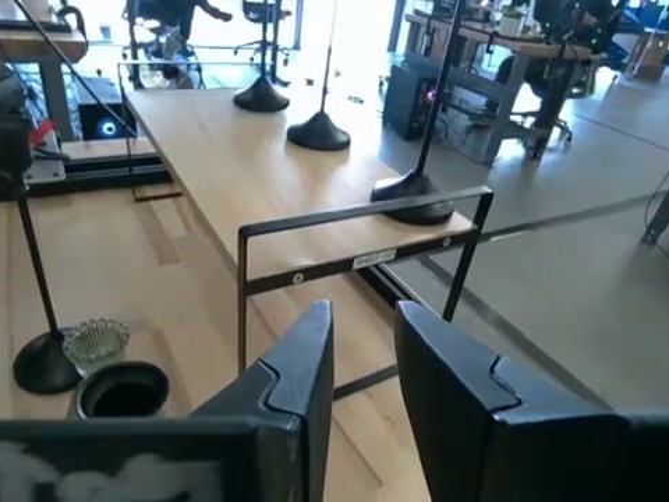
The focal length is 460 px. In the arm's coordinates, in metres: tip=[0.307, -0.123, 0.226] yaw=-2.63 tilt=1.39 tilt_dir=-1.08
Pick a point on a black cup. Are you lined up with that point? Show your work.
Black cup: at (123, 391)
Where the gripper would land, going straight down: below the picture
Offset right in the picture ~ -0.086 m
Offset up in the picture ~ 0.039 m
Picture right, in the arm's axes = (cos(yaw), sin(yaw)) = (cos(-2.63), sin(-2.63)) = (-0.872, -0.490)
Picture up, in the arm's axes = (-sin(yaw), cos(yaw)) = (0.490, -0.872)
Move = offset right * picture right + offset up * picture up = -0.086 * (-0.872, -0.490) + 0.039 * (0.490, -0.872) = (0.094, 0.008) m
Goal = tip + move = (0.307, -0.123) + (0.094, 0.008) = (0.401, -0.115) m
Distance to move = sqrt(0.094**2 + 0.008**2) = 0.094 m
Lined up (within 0.02 m)? 0.094 >= 0.02, so no
